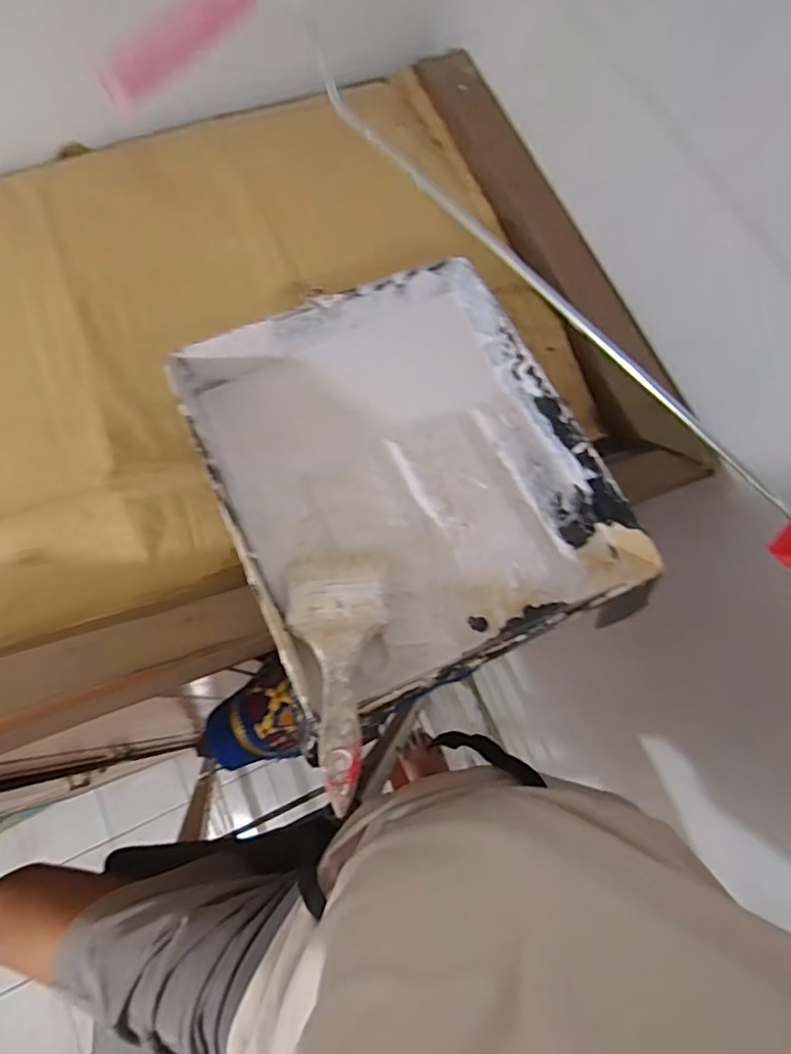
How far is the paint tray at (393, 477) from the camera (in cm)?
49.5
